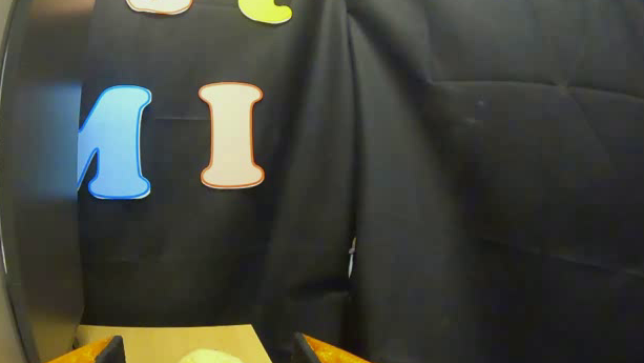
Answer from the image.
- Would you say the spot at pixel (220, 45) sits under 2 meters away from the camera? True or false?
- true
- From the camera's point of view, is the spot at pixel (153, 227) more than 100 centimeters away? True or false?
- false
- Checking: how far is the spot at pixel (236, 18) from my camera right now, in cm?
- about 83.0 centimeters
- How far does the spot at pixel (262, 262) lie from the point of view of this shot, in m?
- about 0.845 meters
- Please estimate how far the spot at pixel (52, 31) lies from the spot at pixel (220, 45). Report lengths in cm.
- about 55.5 centimeters
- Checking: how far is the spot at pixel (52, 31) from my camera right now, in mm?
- about 283 millimeters
